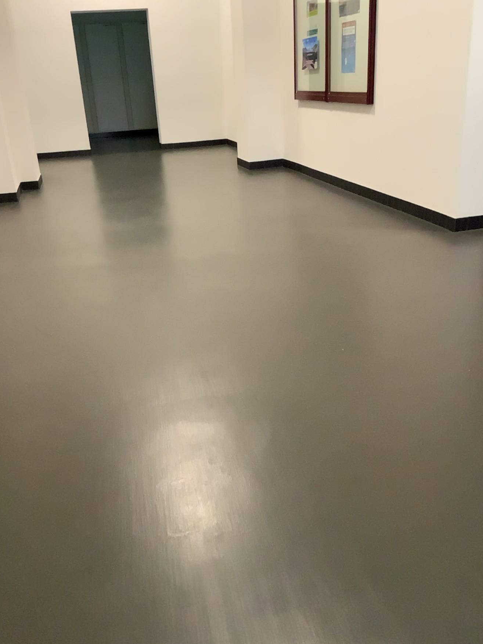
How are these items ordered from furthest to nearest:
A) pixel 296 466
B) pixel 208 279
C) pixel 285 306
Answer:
1. pixel 208 279
2. pixel 285 306
3. pixel 296 466

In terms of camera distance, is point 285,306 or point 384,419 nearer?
point 384,419

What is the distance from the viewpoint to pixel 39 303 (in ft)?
10.7

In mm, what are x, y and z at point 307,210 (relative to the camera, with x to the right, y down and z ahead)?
(555, -946, 4964)

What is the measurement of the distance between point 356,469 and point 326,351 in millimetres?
823

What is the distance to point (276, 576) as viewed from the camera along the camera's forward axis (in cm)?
140

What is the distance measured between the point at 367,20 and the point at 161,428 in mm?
4243

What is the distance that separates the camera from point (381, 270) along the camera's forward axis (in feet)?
11.4

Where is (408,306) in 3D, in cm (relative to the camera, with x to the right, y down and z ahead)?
(83, -8, 293)

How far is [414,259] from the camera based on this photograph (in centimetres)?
363

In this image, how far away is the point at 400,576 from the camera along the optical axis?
138cm

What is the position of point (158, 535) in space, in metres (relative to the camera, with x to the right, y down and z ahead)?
(-0.22, 0.56, 1.55)

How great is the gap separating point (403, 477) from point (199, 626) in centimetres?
74

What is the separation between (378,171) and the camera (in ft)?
16.3

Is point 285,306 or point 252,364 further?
point 285,306

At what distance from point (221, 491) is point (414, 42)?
12.5 ft

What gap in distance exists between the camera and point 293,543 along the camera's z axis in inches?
59.0

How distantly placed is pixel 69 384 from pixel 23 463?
53 cm

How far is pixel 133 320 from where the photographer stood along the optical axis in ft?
9.73

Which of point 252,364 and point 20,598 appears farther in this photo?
point 252,364

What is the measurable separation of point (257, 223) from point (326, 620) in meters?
3.62

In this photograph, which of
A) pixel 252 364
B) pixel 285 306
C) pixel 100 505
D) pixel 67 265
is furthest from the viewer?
pixel 67 265

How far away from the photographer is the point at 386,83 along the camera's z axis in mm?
4669
